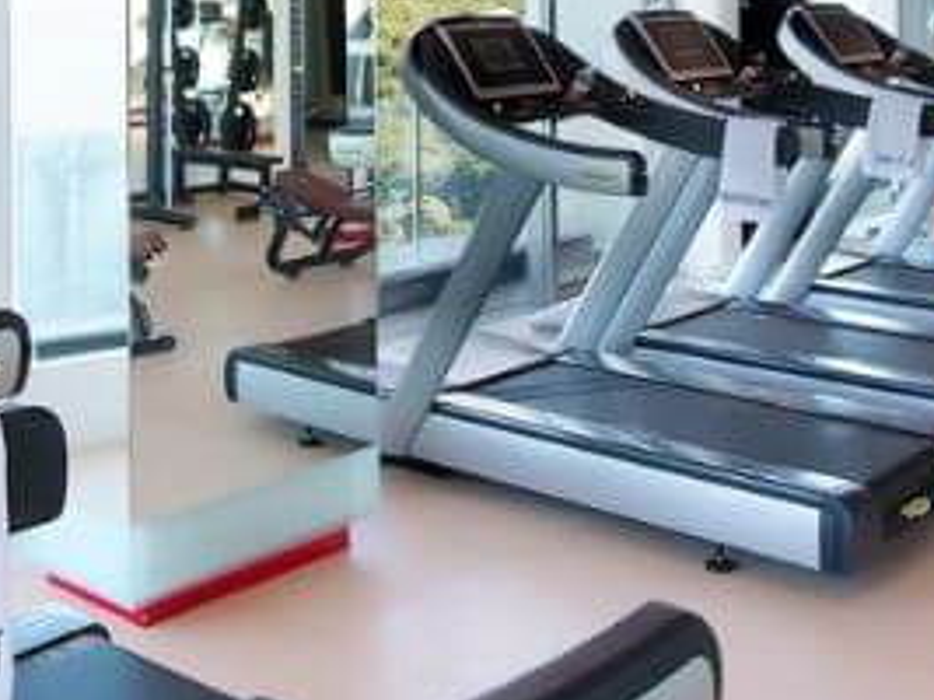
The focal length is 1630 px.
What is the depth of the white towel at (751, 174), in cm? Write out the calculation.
Edge pixels: (755, 116), (747, 221)
True size ≈ 30.8 cm
Size in pixels = √((755 - 747)² + (221 - 116)²) = 105 px
Depth = focal length · true size / size in pixels = 1630 · 30.8 / 105 = 478.1 cm
